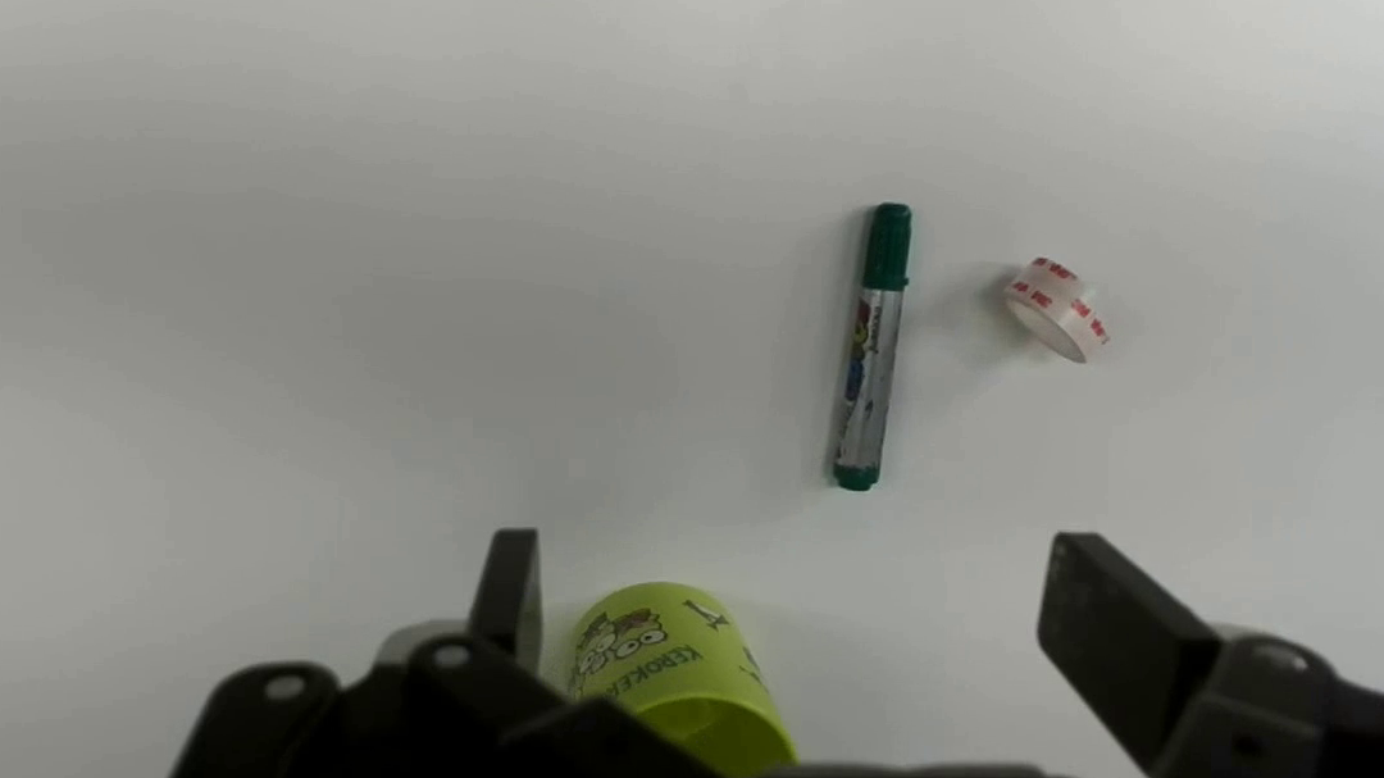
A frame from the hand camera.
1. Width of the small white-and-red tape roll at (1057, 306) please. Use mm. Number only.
43
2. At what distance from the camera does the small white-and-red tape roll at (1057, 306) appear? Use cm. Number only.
36.3
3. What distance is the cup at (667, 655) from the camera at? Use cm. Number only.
36.0
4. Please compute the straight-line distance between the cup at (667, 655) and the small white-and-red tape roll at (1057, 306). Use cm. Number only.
20.2
